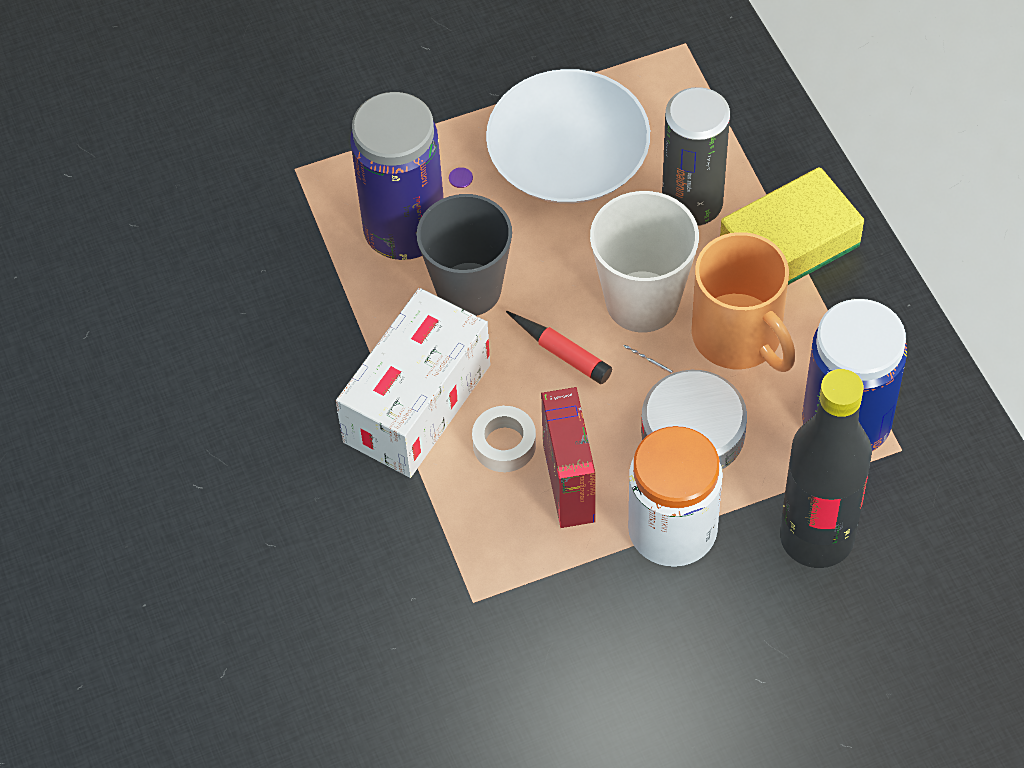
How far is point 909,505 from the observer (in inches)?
77.68

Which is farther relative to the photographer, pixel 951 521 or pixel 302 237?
pixel 302 237

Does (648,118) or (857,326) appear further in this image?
(648,118)

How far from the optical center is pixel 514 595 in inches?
76.47

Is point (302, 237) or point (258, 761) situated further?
point (302, 237)

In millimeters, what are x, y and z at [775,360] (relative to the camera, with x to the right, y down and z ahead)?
(216, -19, 2012)

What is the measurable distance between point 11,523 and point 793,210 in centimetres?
69.8

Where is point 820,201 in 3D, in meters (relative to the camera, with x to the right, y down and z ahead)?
(0.261, -0.154, 2.078)

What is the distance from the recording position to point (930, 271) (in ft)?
9.456

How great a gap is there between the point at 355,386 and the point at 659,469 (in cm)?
26.3

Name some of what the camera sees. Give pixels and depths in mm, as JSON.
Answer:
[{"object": "bowl", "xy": [568, 136], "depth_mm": 2164}, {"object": "coin", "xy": [460, 177], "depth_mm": 2148}]

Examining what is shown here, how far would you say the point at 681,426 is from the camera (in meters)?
1.889

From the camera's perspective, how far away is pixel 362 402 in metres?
1.955

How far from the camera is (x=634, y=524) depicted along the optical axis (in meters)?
1.924

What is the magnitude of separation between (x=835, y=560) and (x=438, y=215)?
434 millimetres

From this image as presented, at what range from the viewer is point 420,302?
2.002 m

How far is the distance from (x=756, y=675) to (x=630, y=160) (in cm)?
48.6

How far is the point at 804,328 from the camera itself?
81.13 inches
